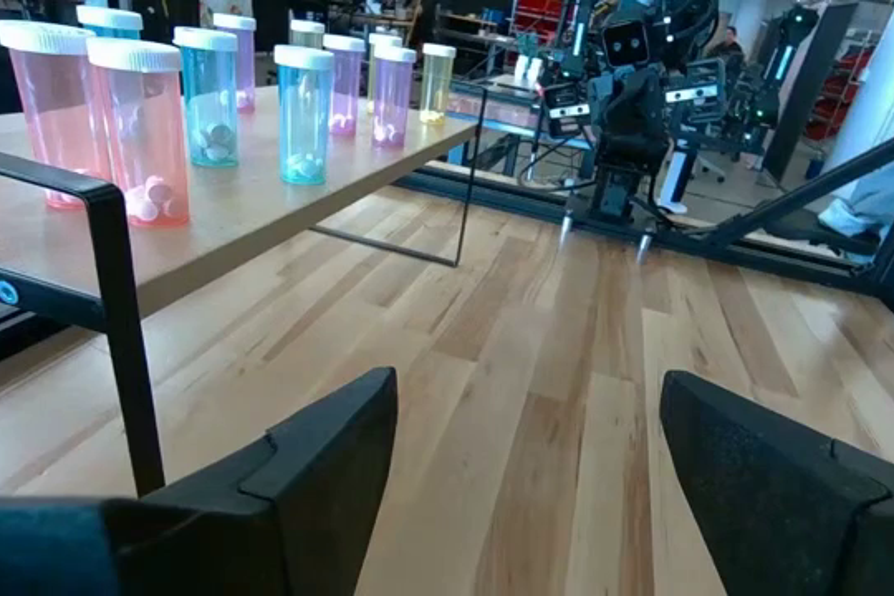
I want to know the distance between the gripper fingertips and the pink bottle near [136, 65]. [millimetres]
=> about 165 mm
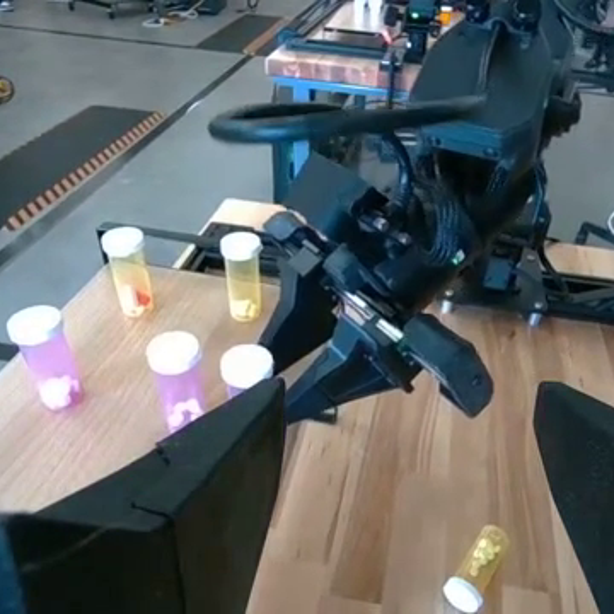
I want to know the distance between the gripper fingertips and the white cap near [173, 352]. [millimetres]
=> about 213 mm
